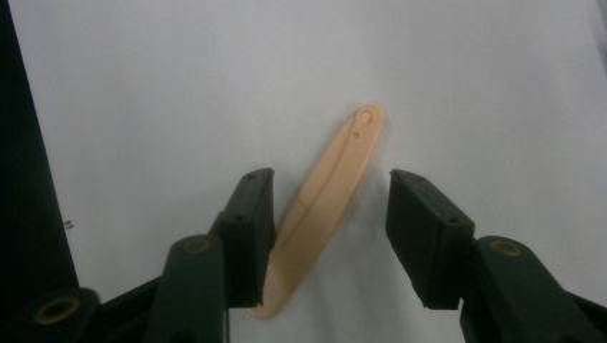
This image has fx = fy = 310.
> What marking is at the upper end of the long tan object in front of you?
A small circle
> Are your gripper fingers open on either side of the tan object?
Yes, they are
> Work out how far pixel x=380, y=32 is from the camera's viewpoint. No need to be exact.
5 inches.
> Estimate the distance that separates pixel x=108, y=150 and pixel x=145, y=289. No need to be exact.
3 inches.
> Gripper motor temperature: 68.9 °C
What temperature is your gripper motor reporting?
My gripper motor is reporting 68.9 °C.
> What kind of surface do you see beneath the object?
A plain, whitish-grey surface
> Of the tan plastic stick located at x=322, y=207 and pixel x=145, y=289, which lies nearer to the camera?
Pixel x=145, y=289.
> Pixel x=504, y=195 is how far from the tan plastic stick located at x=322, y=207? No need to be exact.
3 inches.
